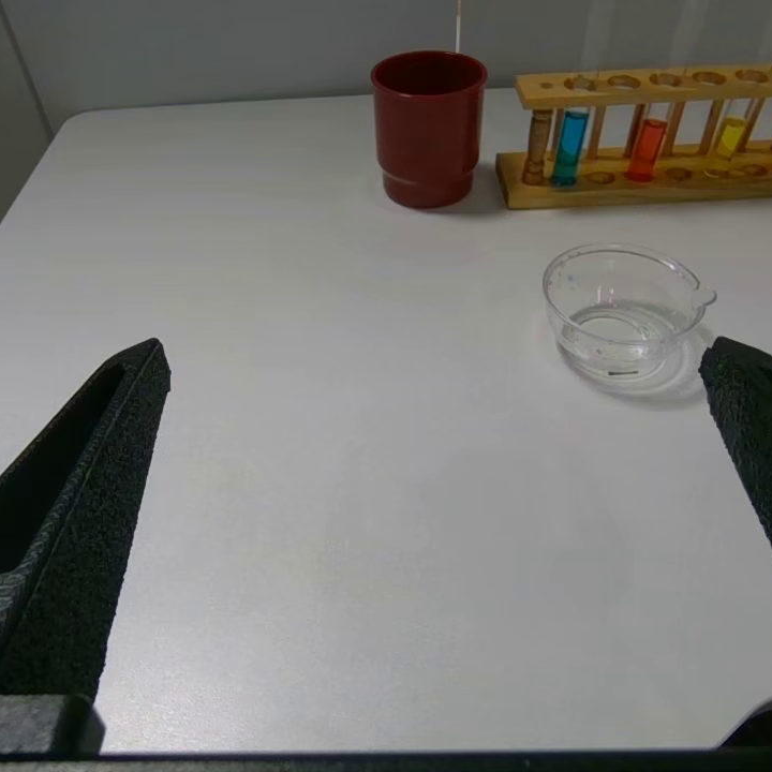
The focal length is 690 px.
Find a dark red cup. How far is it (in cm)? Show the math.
Location: (428, 162)
Opposite edges: (428, 50), (428, 207)
Size in the image = 207 - 50 = 157 px
Real size ≈ 11.3 cm
Depth = focal length × real size / size in the image = 690 × 11.3 / 157 = 49.7 cm
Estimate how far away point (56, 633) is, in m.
0.08
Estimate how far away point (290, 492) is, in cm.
34.5
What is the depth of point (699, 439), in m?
0.36
